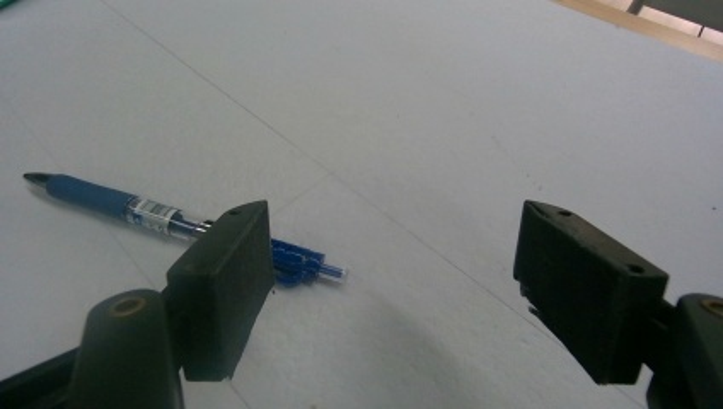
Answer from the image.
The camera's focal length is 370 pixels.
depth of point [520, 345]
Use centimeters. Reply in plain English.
In this image, the depth of point [520, 345] is roughly 14.2cm.

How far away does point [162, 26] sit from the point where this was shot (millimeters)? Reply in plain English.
Along the camera's viewing axis, point [162, 26] is 266mm out.

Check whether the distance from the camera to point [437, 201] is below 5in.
No

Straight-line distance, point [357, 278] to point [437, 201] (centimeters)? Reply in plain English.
The distance from point [357, 278] to point [437, 201] is 5.8cm.

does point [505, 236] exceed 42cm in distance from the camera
No

